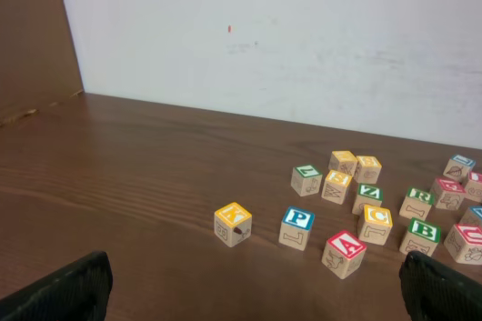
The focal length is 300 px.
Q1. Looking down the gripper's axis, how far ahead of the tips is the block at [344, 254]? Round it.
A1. 14 cm or so.

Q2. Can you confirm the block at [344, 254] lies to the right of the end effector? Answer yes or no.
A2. Yes

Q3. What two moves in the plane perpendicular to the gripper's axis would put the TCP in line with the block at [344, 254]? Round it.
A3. Go 9 cm to the right and 13 cm down.

